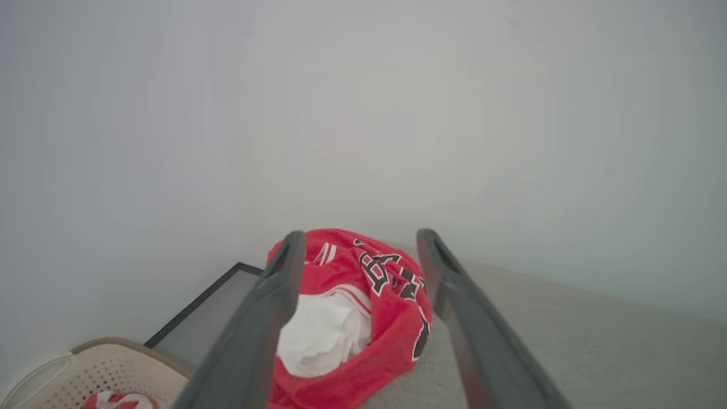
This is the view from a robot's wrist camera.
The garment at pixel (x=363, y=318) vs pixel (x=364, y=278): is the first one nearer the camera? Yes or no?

Yes

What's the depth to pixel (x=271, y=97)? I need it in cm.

59.0 centimeters

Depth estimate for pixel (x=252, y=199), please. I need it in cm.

71.8 centimeters

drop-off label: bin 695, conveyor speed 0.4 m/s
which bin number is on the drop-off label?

The drop-off label says bin 695.

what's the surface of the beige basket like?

dotted with small holes

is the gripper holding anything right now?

It doesn't look like it, the fingers are open with nothing clamped between them.

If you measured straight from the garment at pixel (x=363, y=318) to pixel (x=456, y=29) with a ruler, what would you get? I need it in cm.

44.0 centimeters

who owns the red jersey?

can't tell from a photo

